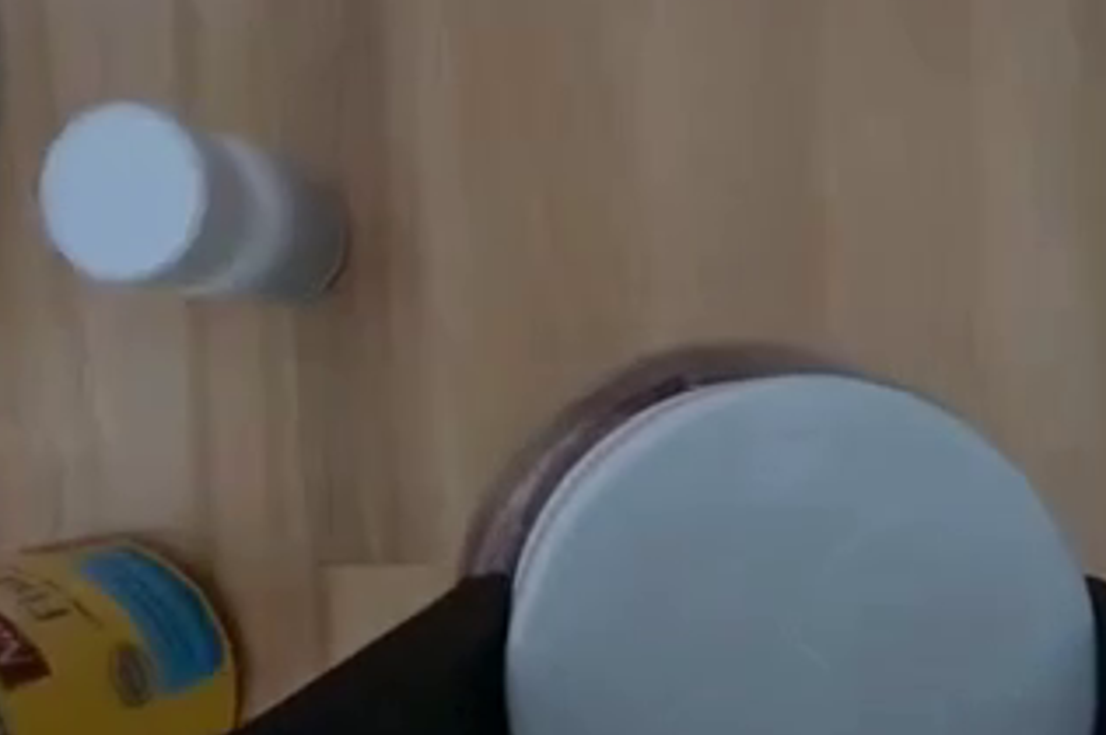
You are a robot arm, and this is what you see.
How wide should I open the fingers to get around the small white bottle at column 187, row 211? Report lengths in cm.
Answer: 3.1 cm
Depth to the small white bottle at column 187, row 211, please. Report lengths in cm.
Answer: 21.1 cm
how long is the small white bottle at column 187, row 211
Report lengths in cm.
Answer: 6.8 cm
